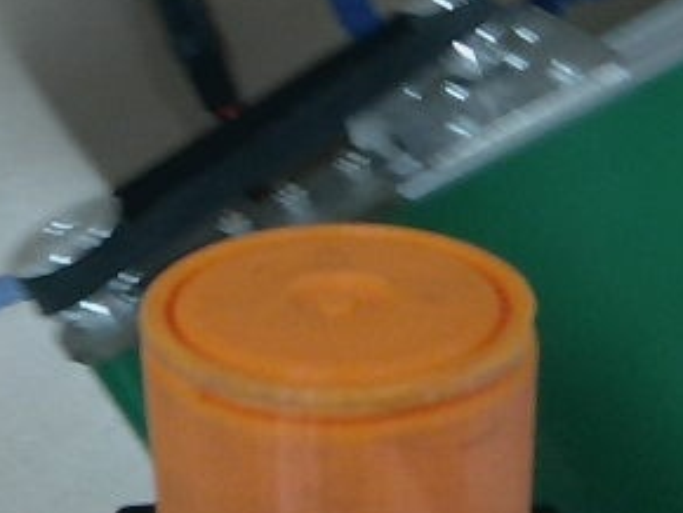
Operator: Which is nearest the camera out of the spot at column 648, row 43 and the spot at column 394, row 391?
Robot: The spot at column 394, row 391
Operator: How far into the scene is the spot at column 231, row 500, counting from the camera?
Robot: 12.7 cm
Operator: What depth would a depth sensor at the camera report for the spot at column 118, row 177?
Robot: 29.6 cm
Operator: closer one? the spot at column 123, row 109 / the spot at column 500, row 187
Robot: The spot at column 500, row 187
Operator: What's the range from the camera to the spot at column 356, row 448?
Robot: 12.1 cm
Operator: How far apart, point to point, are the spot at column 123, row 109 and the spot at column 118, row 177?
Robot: 2.0 cm
